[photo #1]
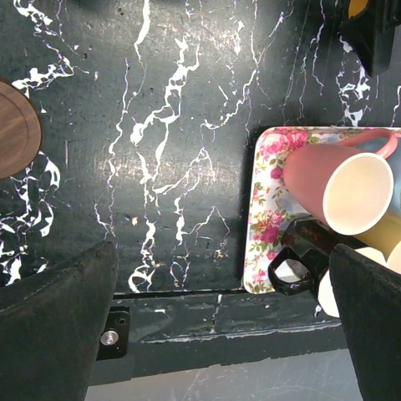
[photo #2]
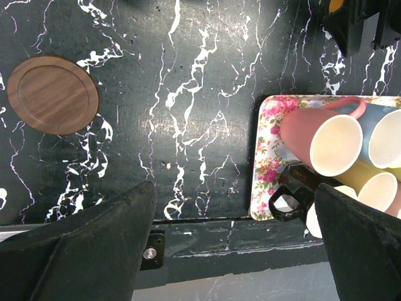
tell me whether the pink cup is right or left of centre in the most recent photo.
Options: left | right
right
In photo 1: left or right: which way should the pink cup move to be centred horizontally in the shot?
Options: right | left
left
